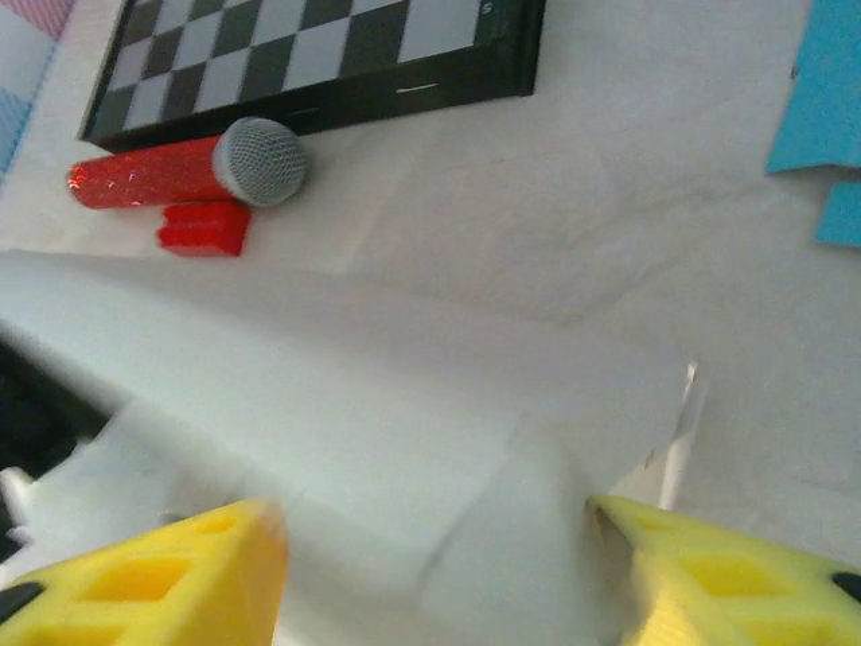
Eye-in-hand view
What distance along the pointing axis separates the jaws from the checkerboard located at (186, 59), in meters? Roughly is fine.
The checkerboard located at (186, 59) is 0.34 meters ahead.
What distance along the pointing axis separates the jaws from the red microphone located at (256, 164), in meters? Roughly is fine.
The red microphone located at (256, 164) is 0.24 meters ahead.
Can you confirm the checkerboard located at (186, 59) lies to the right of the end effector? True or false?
False.
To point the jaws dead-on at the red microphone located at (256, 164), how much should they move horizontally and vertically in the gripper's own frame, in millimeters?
The alignment correction needed for the red microphone located at (256, 164) in gripper coordinates is 98 millimeters left and 22 millimeters up.
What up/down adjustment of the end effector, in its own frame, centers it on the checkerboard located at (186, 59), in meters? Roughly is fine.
For the arm to point straight at the checkerboard located at (186, 59), its up/down shift in the gripper's own frame is 0.08 meters up.
